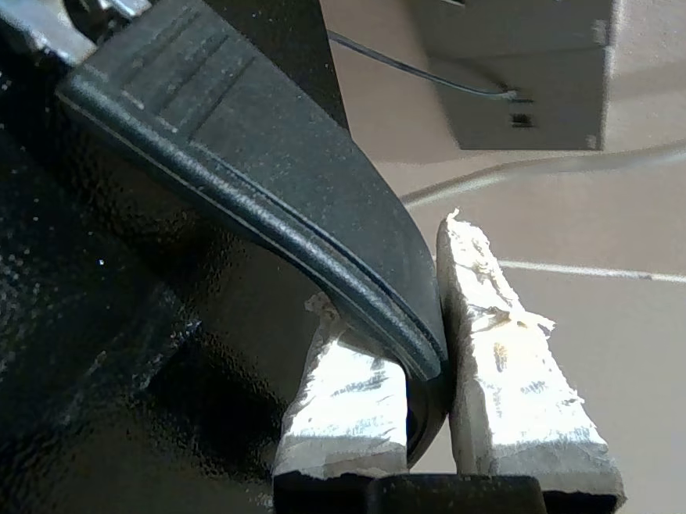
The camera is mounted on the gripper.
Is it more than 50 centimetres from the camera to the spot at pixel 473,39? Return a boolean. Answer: false
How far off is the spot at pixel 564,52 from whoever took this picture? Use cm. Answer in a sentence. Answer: In this image, the depth of the spot at pixel 564,52 is roughly 26.3 centimetres.
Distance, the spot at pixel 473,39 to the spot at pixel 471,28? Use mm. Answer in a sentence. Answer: A straight line from the spot at pixel 473,39 to the spot at pixel 471,28 would be 7 millimetres long.
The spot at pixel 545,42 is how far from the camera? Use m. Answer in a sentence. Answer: The spot at pixel 545,42 lies at roughly 0.262 metres from the camera.
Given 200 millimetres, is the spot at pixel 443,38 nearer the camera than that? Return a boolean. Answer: false
